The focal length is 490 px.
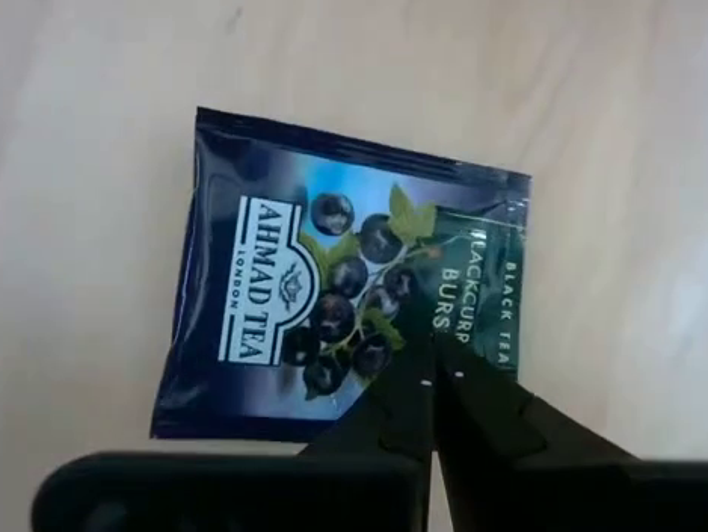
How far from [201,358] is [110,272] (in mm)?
24

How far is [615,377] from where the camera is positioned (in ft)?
0.368

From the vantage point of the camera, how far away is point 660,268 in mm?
116

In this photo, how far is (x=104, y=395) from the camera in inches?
3.69

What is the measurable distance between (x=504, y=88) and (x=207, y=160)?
0.068m

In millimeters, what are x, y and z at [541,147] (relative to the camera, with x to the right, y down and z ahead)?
(44, -28, 112)

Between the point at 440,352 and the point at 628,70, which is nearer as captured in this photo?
the point at 440,352

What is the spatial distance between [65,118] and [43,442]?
0.201ft

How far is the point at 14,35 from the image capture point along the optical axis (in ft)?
0.312

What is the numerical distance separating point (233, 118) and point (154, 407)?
2.24 inches

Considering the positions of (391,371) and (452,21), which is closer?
(391,371)

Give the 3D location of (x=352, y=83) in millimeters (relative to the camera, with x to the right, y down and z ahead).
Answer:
(0, -39, 106)

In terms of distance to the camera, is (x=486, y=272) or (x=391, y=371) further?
(x=486, y=272)

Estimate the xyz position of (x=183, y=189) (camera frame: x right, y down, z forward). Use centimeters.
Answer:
(-3.4, -1.5, 9.9)

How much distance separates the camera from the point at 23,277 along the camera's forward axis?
3.65 inches

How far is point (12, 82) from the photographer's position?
9.4 cm

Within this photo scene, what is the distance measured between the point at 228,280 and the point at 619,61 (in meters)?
0.106

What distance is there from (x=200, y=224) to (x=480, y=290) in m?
0.059

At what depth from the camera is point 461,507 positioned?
70 mm

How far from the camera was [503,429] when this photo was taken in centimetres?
6.3

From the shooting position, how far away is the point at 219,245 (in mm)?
93
